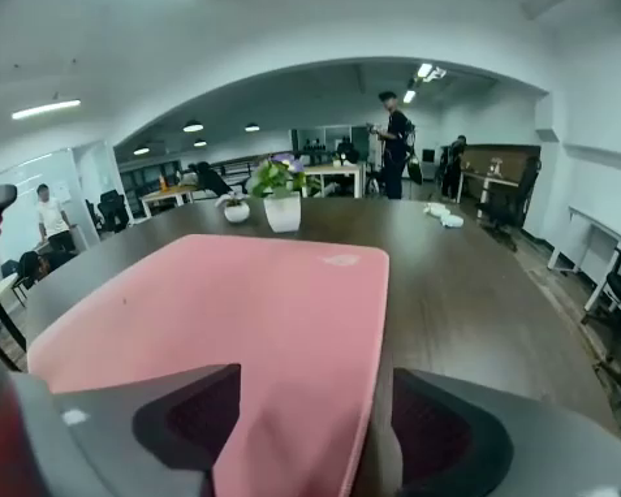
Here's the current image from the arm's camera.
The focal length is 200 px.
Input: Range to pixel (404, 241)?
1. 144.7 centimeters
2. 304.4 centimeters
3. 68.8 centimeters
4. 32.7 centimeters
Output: 4
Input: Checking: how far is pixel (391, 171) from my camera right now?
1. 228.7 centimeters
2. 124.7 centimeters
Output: 1
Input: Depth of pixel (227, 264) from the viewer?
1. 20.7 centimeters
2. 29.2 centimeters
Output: 2
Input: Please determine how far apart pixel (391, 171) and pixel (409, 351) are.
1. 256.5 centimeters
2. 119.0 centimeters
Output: 1
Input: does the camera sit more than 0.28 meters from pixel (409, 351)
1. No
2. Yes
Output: 1
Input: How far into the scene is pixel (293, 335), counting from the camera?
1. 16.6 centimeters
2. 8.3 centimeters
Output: 1
